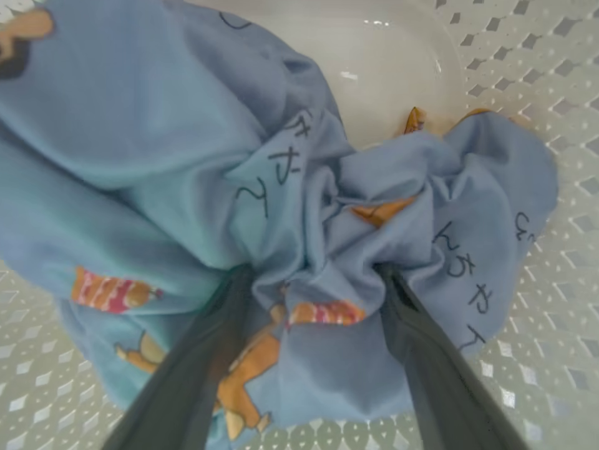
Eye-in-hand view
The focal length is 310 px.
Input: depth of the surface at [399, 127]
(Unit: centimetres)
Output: approximately 15cm
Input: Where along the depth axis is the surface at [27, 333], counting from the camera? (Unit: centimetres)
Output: approximately 17cm
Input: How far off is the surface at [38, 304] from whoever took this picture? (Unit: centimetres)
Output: approximately 18cm
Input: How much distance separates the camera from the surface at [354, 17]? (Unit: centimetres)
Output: approximately 13cm
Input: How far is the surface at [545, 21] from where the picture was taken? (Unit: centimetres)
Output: approximately 8cm
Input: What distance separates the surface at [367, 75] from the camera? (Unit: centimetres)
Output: approximately 15cm
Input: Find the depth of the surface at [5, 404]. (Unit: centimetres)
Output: approximately 15cm
